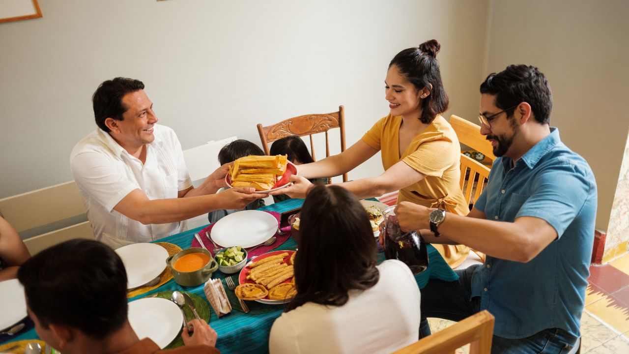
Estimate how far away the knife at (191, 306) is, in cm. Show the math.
Edge pixels: (183, 292), (198, 319)
True span across the view ≈ 10.5 cm
Span in the image = √((198 − 183)² + (319 − 292)²) = 31 px
Focal length ≈ 410 px
Distance = focal length × true span / span in the image = 410 × 10.5 / 31 = 138.9 cm
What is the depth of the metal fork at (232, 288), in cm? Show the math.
Edge pixels: (226, 276), (246, 313)
True span across the view ≈ 14.9 cm
Span in the image = √((246 − 226)² + (313 − 276)²) = 42 px
Distance = focal length × true span / span in the image = 410 × 14.9 / 42 = 145.5 cm
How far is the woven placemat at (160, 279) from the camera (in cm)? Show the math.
Edge pixels: (165, 241), (136, 296)
True span across the view ≈ 23.5 cm
Span in the image = √((165 − 136)² + (296 − 241)²) = 62 px
Distance = focal length × true span / span in the image = 410 × 23.5 / 62 = 155.4 cm
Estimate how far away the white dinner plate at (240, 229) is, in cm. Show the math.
Edge pixels: (211, 228), (278, 228)
True span across the view ≈ 29.7 cm
Span in the image = 278 − 211 = 67 px
Distance = focal length × true span / span in the image = 410 × 29.7 / 67 = 181.7 cm
